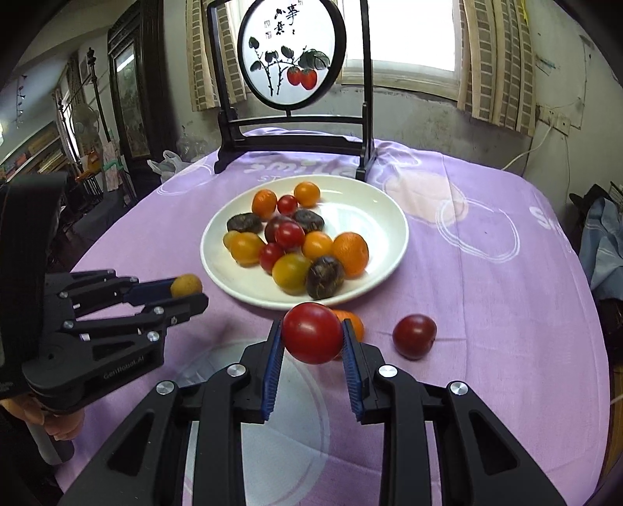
Which has the larger depth value, the red tomato near <312, 332> or the table near <486, 280>? The table.
Say the depth of pixel <461, 305>. 22.1 cm.
How far does pixel <387, 116> lie from the point of view of this shot? 87.5 cm.
